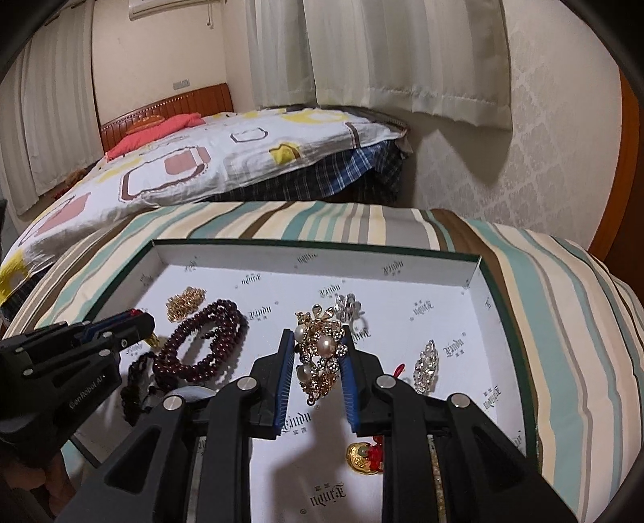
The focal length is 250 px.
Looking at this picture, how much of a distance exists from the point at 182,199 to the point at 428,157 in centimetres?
77.2

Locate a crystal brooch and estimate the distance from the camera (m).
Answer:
(427, 366), 0.143 m

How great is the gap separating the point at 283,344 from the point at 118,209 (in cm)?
57.5

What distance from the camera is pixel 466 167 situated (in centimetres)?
61.7

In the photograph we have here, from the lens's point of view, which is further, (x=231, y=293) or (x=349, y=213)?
(x=349, y=213)

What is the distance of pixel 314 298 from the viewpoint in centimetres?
19.8

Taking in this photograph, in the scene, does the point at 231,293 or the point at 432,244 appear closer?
the point at 231,293

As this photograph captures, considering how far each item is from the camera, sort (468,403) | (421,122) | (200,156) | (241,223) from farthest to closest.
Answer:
(421,122) > (200,156) > (241,223) > (468,403)

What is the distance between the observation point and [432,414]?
0.06 m

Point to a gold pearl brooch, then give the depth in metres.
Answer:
(320, 348), 0.111 metres

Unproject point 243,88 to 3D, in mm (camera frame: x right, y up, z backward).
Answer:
(-646, 1708, -1709)

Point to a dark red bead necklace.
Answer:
[205, 346]

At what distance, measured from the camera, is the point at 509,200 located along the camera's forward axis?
53.5cm

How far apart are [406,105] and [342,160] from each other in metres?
0.30

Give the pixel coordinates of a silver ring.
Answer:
(350, 308)

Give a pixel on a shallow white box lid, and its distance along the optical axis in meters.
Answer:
(169, 262), 0.245 meters

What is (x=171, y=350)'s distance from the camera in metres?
0.14

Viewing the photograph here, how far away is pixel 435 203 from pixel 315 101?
0.77 meters

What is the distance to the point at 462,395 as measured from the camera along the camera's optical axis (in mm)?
65

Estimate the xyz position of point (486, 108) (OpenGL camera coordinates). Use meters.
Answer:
(0.434, 0.424, -0.397)

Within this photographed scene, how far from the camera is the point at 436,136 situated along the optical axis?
65.0 cm

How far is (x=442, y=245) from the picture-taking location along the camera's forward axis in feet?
0.74
